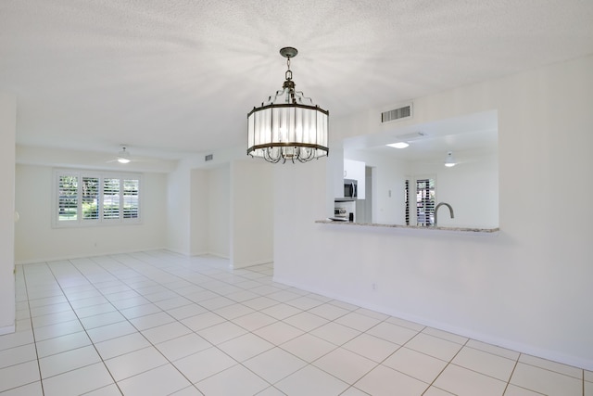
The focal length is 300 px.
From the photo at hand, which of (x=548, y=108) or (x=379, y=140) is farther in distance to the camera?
(x=379, y=140)

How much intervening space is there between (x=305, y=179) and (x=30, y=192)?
6352 mm

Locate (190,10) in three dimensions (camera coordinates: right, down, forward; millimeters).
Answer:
(-637, -1124, 1825)

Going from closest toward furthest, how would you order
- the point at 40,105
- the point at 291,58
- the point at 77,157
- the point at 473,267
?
the point at 291,58 < the point at 473,267 < the point at 40,105 < the point at 77,157

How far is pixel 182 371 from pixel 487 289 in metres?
2.82

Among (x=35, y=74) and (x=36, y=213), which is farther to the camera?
(x=36, y=213)

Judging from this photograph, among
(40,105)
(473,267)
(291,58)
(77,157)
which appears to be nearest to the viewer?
(291,58)

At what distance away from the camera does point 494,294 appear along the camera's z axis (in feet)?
9.39

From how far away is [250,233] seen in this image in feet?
21.3

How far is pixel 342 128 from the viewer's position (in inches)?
161

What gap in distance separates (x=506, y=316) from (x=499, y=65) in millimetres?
2235

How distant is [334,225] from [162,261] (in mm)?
4587

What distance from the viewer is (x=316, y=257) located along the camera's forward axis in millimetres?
4480

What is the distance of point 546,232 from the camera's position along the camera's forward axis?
2.60 m

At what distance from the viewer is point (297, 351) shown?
2.74 m

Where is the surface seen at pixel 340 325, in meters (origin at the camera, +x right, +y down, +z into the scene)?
(0.48, 1.39, 3.31)

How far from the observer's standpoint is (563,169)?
253 centimetres

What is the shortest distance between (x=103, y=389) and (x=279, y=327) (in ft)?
5.31

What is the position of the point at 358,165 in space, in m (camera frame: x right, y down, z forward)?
(1.19, -0.63, 5.89)

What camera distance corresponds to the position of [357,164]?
19.2ft

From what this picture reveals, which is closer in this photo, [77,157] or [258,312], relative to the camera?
[258,312]

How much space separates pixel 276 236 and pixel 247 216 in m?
1.55

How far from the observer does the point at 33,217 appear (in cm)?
673
